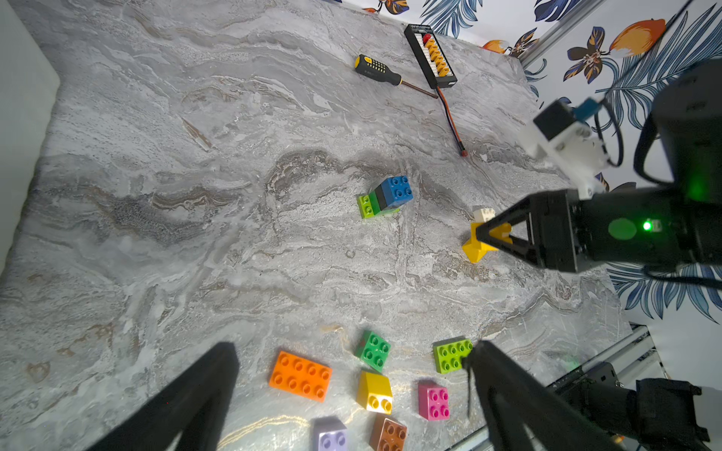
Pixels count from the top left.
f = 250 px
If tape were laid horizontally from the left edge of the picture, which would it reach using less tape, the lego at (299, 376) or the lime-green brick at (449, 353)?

The lego.

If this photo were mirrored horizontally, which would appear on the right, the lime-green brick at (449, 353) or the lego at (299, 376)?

The lego.

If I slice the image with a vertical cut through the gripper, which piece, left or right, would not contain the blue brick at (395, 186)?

Left.

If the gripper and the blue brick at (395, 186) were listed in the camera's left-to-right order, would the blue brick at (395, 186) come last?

Yes.

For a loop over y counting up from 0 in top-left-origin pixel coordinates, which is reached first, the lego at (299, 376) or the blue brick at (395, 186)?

The blue brick.

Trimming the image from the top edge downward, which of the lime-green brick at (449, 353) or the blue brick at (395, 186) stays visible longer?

The lime-green brick.

